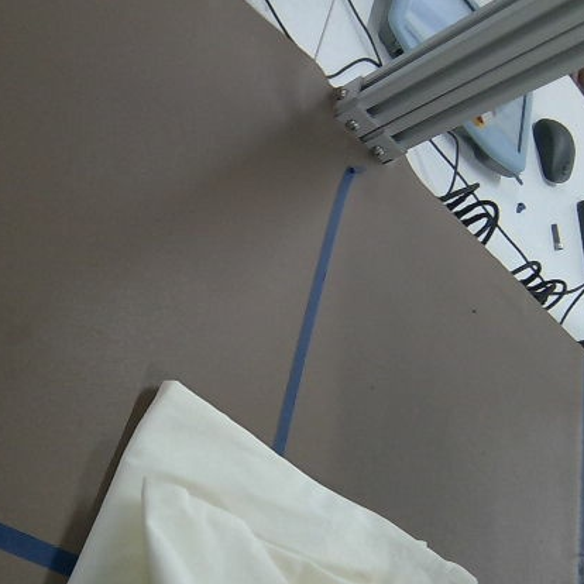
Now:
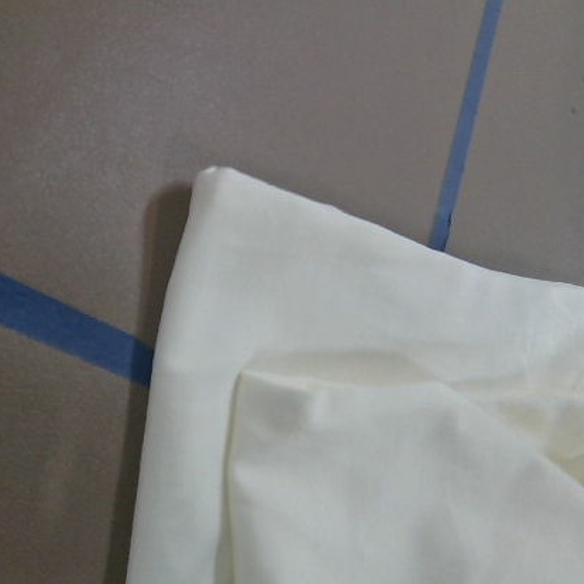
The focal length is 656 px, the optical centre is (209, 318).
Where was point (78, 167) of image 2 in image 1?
[54, 472]
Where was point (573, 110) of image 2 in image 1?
[371, 387]
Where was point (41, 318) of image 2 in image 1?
[33, 551]
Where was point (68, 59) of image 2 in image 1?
[52, 421]
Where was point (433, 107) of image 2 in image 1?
[263, 405]
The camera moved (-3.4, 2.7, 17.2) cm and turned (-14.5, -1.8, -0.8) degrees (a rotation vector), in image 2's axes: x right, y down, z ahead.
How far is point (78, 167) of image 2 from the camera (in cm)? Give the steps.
In image 1: (54, 472)
Lens distortion: small
With the camera's turn undone = (54, 472) rotated by (14.5, 1.8, 0.8) degrees = (78, 301)
Parallax in y = 301 - 167 = 134 px
Pixels from centre = 301 - 318 = -17 px
Depth = (focal length * move down - pixels from centre * move ahead) / parallax = (656 * 2.7 - (-17) * 17.2) / 134 = (1771.2 - (-292.4)) / 134 = 2063.6 / 134 = 15.4 cm
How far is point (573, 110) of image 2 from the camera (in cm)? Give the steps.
In image 1: (371, 387)
Lens distortion: small
With the camera's turn undone = (371, 387) rotated by (14.5, 1.8, 0.8) degrees = (394, 222)
Parallax in x = 394 - 573 = -179 px
Pixels from centre = 394 - 209 = 185 px
Depth = (focal length * move right - pixels from centre * move ahead) / parallax = (656 * (-3.4) - 185 * 17.2) / (-179) = (-2230.4 - 3182) / (-179) = -5412.4 / (-179) = 30.2 cm
